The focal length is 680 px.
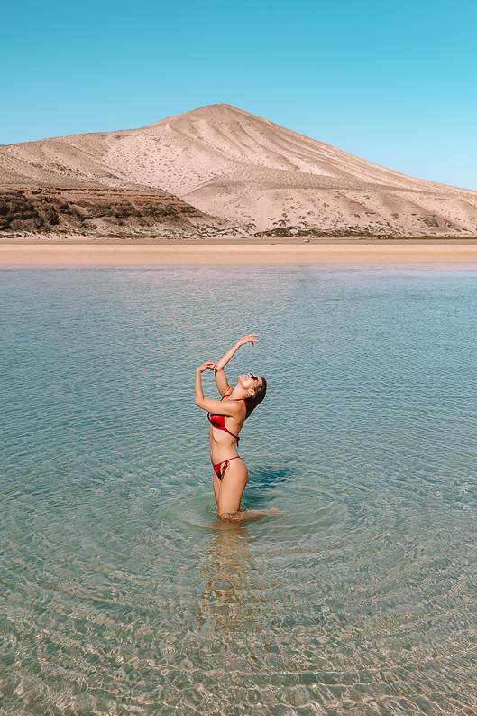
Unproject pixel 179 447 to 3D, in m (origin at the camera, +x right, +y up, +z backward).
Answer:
(-0.67, -1.01, -7.75)

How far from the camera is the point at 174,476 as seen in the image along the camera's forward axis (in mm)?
6884

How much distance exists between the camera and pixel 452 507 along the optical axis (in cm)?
621

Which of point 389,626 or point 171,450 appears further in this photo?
point 171,450

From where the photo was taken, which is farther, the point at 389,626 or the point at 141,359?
the point at 141,359

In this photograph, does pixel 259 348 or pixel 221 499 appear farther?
pixel 259 348

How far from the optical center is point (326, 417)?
8.91 metres

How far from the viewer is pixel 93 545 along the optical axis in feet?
17.7

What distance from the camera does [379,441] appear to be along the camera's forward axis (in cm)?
801

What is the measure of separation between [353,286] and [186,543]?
22683 mm

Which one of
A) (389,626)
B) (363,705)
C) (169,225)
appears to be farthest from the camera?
(169,225)

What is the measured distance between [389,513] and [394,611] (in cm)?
160

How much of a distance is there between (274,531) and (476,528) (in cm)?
171

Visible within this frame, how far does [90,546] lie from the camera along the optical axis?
537 centimetres

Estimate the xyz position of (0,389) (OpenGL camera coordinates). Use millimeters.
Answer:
(-3472, -457, -9842)

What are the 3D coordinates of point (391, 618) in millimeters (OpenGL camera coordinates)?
(987, -1669, -4470)

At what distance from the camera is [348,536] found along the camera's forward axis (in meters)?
5.62

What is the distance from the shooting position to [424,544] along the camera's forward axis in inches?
216

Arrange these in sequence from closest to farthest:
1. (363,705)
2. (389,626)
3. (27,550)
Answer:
1. (363,705)
2. (389,626)
3. (27,550)

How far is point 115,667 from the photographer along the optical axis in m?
3.96

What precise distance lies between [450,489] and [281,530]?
1916mm

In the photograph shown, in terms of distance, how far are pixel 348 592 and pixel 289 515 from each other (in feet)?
4.34

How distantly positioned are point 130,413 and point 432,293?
18024 mm
